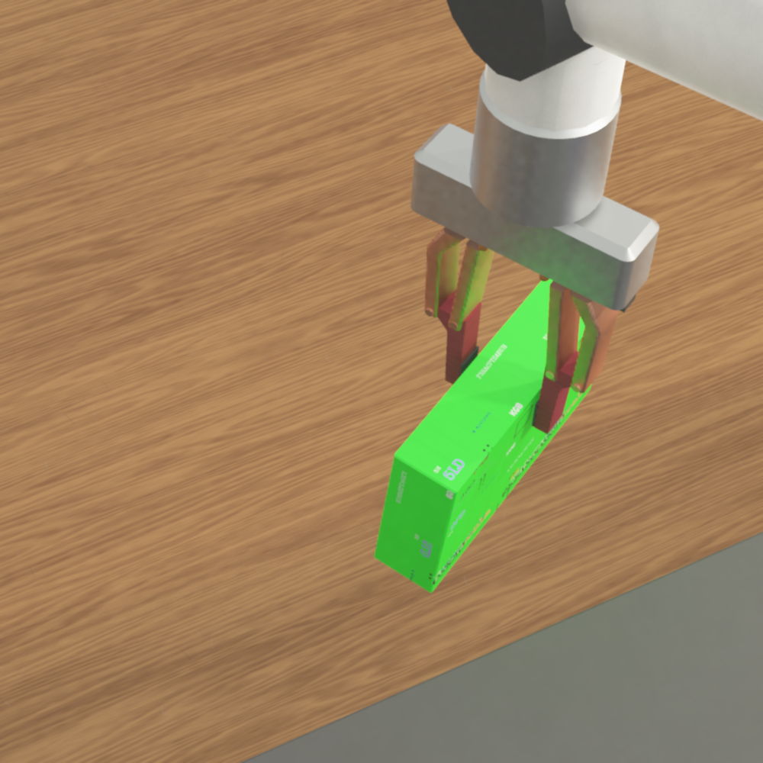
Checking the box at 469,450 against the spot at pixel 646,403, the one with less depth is the box at 469,450.
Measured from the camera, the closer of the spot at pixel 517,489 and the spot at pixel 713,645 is the spot at pixel 713,645.
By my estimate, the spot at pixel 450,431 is 92.1cm from the camera.
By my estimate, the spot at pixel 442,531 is 92.8cm from the camera.
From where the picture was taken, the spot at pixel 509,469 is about 98.4cm away.
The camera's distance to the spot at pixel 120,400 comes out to 231.6cm.
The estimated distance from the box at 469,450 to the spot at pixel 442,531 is 4.5cm.
